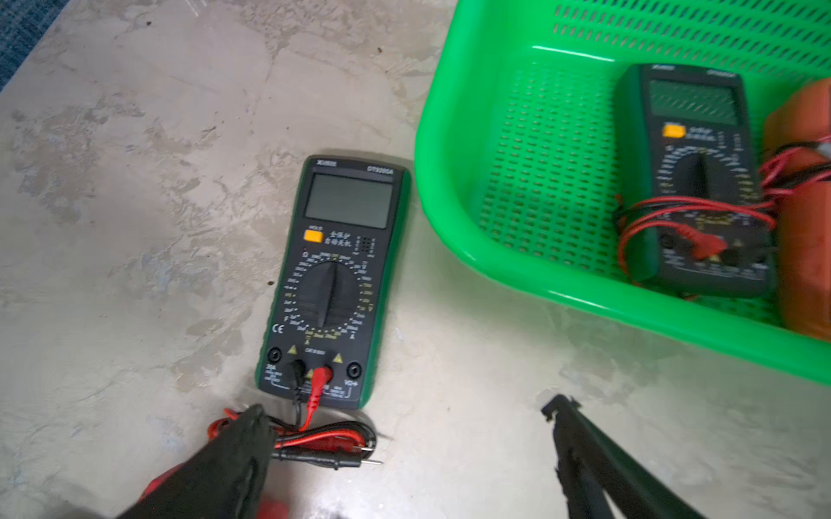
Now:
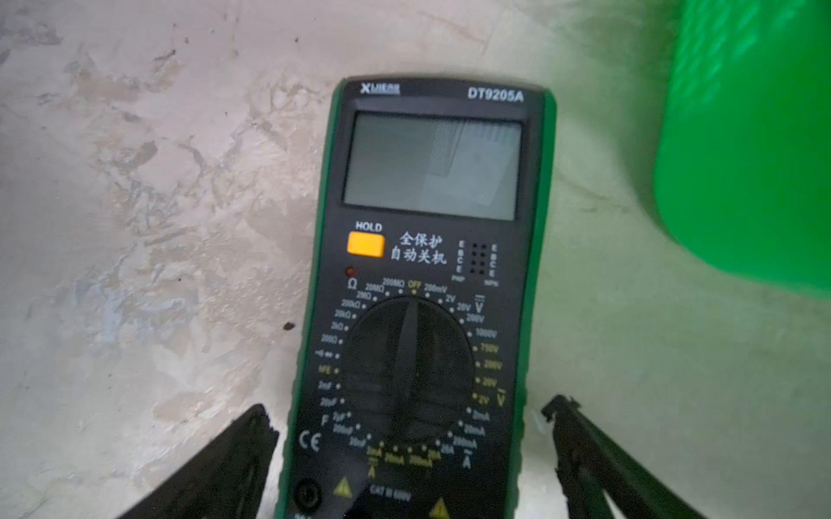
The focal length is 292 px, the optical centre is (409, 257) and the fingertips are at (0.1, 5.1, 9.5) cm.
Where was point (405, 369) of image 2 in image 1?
[327, 294]
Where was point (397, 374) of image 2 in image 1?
[323, 296]
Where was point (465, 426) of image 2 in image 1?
[353, 320]
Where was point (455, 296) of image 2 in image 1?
[353, 261]
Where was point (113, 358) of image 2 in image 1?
[163, 300]
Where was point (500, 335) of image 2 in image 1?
[372, 279]
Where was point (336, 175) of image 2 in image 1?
[302, 203]
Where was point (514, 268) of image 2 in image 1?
[382, 249]
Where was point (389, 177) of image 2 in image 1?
[328, 205]
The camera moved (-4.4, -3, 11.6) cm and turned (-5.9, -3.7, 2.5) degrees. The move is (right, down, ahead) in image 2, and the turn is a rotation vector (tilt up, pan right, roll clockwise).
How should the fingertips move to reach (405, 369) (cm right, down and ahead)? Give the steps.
In image 1: (327, 294)
Lens distortion: small
Without the rotation = (327, 294) rotated by (5.9, 3.7, -2.5) degrees = (349, 266)
Disparity in y = 266 − 369 = -103 px
Pixels from centre = 266 − 257 = 9 px
Depth = (focal length × move down − pixels from centre × move ahead) ÷ disparity = (292 × (-3) − 9 × 11.6) ÷ (-103) = (-876 − 104.4) ÷ (-103) = -980.4 ÷ (-103) = 9.5 cm
Right of the camera ≈ -0.1 cm
Down from the camera ≈ 3.4 cm
Offset = (right, down, depth) − fingertips = (-0.1, 3.4, 9.5) − (0.1, 5.1, 9.5) = (-0.2, -1.7, 0.0) cm
If I closed now, would that point be between the fingertips? maybe
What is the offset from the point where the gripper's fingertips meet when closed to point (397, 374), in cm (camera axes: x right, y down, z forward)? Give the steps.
In image 1: (323, 296)
Lens distortion: small
Without the rotation = (323, 296) rotated by (5.9, 3.7, -2.5) degrees = (345, 269)
Disparity in y = 269 − 374 = -105 px
Pixels from centre = 269 − 257 = 12 px
Depth = (focal length × move down − pixels from centre × move ahead) ÷ disparity = (292 × (-3) − 12 × 11.6) ÷ (-105) = (-876 − 139.2) ÷ (-105) = -1015.2 ÷ (-105) = 9.7 cm
Right of the camera ≈ -0.4 cm
Down from the camera ≈ 3.6 cm
Offset = (right, down, depth) − fingertips = (-0.4, 3.6, 9.7) − (0.1, 5.1, 9.5) = (-0.5, -1.5, 0.2) cm
If I closed now, would that point be between the fingertips? maybe
